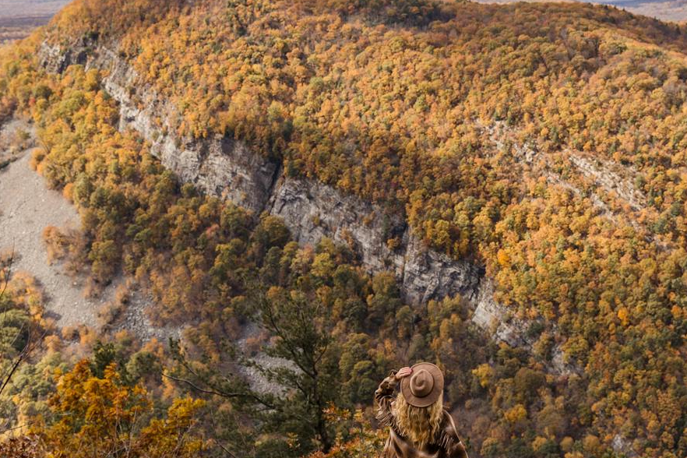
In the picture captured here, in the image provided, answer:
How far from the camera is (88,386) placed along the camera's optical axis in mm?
20444

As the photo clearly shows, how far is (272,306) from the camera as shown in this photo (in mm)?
24868

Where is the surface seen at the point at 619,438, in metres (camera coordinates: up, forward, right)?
(-20.17, 70.06, 26.63)

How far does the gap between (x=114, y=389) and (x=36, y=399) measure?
3619 centimetres

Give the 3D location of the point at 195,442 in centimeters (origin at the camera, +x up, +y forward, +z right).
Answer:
(-621, 2260, -417)

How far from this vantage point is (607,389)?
244 ft

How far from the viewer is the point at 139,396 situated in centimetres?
2339

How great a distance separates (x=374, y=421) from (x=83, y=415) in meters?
8.05

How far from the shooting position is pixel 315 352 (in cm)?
2475

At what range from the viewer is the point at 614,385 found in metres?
74.1

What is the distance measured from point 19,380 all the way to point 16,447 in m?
66.0

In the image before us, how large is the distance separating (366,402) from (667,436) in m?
38.0

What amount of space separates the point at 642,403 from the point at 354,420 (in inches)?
2168

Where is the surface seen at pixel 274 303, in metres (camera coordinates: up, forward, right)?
(-2.47, 25.32, -2.14)

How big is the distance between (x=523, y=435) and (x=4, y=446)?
71.4 metres

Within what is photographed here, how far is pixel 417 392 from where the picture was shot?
8098mm

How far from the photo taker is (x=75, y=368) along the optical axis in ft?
76.8

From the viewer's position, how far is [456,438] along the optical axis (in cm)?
835
